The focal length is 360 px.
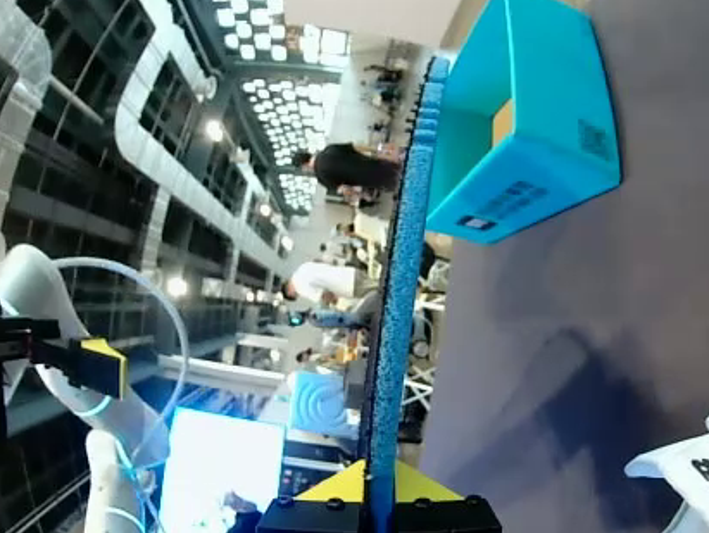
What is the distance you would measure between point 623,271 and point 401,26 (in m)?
6.143

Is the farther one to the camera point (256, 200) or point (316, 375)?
point (256, 200)

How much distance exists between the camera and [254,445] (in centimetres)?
166.7

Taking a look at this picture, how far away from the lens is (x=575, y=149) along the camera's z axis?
304 mm

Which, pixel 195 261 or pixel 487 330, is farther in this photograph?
pixel 195 261

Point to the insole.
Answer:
(401, 302)

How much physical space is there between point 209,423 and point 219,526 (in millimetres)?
564

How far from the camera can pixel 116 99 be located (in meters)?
4.520

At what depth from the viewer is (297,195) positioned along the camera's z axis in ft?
26.363

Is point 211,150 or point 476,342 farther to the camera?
point 211,150

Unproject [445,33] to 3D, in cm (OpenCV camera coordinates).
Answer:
(134.5, -383.4, 486.4)

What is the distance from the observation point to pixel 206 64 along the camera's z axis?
6.236m

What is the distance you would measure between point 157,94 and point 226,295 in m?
4.574

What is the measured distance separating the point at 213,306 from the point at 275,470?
655.9cm

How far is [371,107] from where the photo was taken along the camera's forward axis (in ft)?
22.702

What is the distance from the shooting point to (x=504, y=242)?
59.4cm

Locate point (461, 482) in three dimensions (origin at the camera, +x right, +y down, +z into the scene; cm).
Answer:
(19.2, 38.5, 55.0)

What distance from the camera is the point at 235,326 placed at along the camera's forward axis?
7596mm
